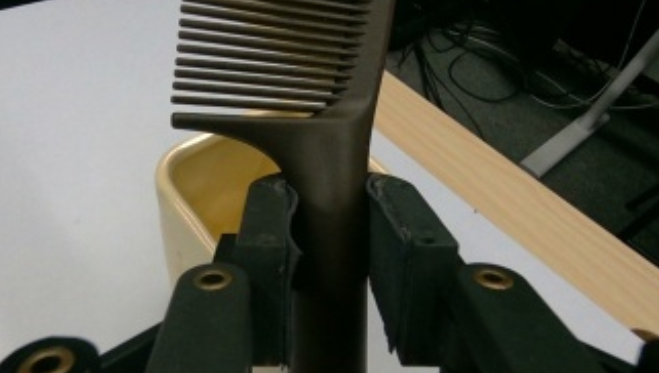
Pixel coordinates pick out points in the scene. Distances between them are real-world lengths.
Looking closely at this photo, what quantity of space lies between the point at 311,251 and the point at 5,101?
1.091ft

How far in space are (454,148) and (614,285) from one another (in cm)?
15.7

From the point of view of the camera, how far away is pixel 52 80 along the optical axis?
33.3cm

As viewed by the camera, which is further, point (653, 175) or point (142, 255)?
point (653, 175)

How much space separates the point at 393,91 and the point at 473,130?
3.524 ft

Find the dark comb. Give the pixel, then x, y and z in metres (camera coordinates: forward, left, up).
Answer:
(323, 144), at (0.088, 0.001, 0.008)

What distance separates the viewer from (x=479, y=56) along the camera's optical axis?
1724 mm

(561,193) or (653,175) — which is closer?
(561,193)

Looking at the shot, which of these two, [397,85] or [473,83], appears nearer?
[397,85]

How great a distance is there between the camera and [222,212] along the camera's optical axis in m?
0.221

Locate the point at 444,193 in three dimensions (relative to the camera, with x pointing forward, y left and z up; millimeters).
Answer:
(339, -84, -5)

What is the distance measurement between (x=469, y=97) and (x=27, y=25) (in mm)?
1395

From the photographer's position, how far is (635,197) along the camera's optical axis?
131.6 centimetres

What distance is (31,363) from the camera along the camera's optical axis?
5.2 cm

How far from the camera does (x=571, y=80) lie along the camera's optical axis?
5.559 ft

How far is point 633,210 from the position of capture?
1339 millimetres

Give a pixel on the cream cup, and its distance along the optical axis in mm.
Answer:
[210, 179], 198 mm

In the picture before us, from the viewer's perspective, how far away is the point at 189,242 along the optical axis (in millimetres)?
159

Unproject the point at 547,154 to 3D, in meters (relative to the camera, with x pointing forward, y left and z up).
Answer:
(1.390, -0.646, 0.096)
